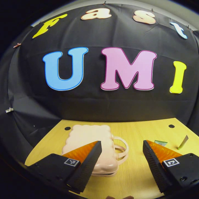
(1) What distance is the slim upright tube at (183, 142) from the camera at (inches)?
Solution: 10.1 inches
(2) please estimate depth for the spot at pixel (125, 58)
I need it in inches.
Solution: 18.6 inches
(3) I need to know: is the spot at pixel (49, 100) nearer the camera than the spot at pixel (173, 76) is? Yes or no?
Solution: no
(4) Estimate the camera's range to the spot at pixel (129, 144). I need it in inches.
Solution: 17.6 inches
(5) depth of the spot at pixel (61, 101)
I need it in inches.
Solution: 26.1 inches
